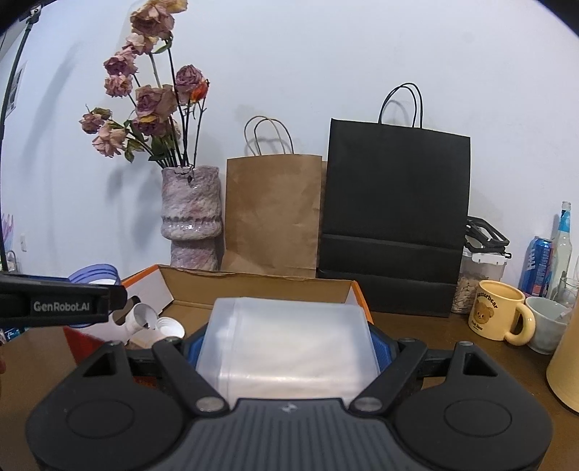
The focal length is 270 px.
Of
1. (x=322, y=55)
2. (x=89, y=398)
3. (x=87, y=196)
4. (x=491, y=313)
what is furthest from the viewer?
(x=87, y=196)

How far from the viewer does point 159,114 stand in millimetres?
379

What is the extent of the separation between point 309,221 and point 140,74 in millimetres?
672

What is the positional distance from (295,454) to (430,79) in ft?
2.118

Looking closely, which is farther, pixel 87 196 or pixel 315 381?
pixel 87 196

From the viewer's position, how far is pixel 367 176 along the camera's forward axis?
1.368ft

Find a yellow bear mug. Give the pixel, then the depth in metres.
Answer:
(498, 315), 0.332 metres

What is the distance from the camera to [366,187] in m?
0.422

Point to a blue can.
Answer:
(537,265)

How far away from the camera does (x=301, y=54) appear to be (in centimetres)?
46.6

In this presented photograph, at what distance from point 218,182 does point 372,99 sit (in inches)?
14.67

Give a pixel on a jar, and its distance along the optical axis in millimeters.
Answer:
(478, 279), 410 millimeters

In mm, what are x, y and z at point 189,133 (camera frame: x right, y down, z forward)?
(-244, -310, 564)

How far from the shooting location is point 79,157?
2.221ft

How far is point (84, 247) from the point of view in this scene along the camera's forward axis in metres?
0.768

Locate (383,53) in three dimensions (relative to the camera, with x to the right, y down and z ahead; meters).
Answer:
(0.202, -0.452, 0.427)

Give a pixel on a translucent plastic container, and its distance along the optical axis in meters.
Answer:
[290, 341], 0.103 meters

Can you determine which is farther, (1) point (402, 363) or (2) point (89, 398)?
(1) point (402, 363)

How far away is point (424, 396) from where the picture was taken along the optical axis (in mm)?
54

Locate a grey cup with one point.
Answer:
(546, 322)

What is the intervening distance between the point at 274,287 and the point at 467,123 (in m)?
0.528

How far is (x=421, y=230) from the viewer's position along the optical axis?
0.411m
